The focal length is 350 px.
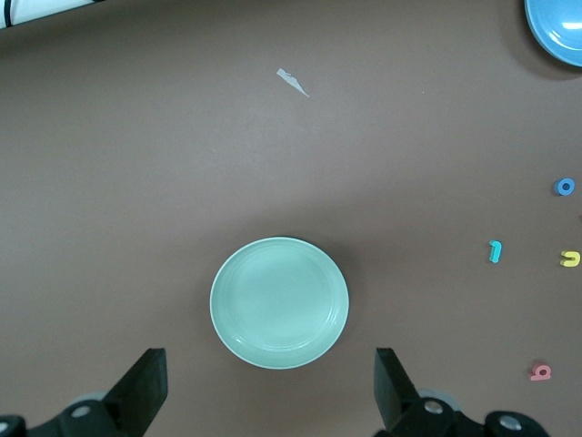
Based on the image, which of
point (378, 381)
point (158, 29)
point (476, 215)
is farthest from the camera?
point (476, 215)

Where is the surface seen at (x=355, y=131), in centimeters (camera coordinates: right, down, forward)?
(8.6, -12.7, 49.3)

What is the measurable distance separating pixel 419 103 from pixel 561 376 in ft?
1.619

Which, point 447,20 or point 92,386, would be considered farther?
point 92,386

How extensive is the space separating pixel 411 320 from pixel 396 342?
0.043 metres

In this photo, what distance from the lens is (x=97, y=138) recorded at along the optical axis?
48.3 centimetres

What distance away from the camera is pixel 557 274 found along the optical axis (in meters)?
0.535

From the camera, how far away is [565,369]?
0.563 meters

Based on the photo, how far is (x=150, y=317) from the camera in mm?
527

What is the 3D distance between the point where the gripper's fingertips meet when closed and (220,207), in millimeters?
362

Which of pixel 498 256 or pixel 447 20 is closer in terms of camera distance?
pixel 447 20

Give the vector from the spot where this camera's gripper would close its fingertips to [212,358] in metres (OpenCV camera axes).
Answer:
(-0.115, 0.146, 0.376)

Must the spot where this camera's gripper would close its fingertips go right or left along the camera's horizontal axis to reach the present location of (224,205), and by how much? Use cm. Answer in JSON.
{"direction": "left", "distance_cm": 8.9}

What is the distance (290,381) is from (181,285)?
22.6 centimetres

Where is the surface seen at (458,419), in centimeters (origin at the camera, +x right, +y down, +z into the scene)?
(4.7, 5.7, 10.1)

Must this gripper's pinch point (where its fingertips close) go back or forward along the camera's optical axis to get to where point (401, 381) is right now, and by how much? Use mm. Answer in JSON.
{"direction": "back", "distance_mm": 45}

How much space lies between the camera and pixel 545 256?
1.739ft

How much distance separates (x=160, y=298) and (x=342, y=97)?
390 mm

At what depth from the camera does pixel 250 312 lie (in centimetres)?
52.6

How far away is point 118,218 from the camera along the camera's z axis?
0.501 meters

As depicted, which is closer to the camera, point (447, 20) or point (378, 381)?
point (378, 381)

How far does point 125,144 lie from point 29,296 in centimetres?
27.0

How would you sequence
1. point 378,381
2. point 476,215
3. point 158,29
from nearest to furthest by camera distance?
1. point 378,381
2. point 158,29
3. point 476,215

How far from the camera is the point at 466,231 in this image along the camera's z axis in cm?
52.1

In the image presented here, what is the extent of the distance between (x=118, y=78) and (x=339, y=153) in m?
0.317

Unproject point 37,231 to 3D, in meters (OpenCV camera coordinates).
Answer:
(-0.367, 0.013, 0.501)

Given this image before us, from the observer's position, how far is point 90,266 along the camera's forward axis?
1.677 feet
